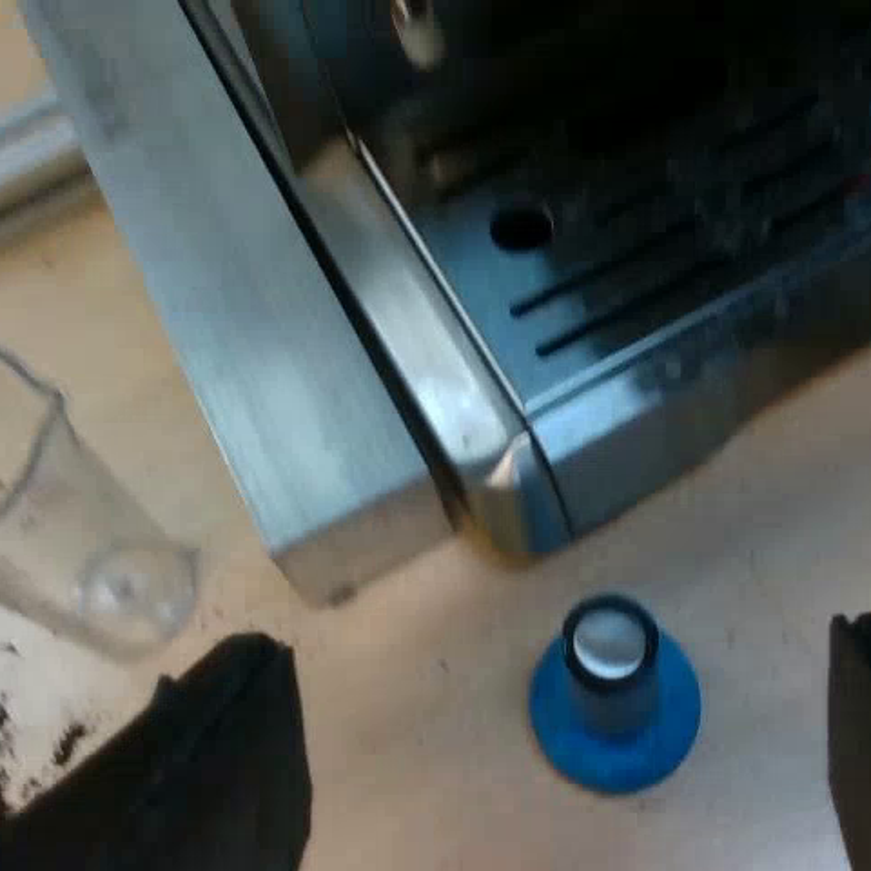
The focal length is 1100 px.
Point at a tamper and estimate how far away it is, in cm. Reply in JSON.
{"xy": [614, 701], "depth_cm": 26.4}
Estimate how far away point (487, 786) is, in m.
0.305
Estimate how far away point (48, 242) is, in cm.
37.2
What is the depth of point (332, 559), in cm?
30.0
